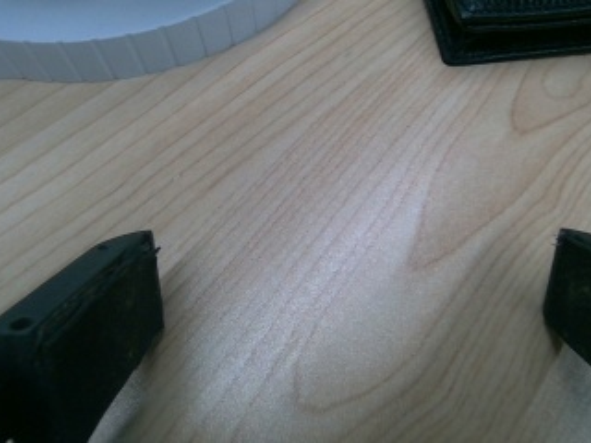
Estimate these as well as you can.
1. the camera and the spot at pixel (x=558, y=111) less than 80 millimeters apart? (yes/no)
No
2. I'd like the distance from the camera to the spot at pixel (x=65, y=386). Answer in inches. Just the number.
2.3
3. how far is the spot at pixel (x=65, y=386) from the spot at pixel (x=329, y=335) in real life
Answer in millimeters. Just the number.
53
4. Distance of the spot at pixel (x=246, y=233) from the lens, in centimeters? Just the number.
10.5
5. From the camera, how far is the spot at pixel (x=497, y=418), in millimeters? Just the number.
83
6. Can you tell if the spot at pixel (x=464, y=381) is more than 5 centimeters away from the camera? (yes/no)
Yes
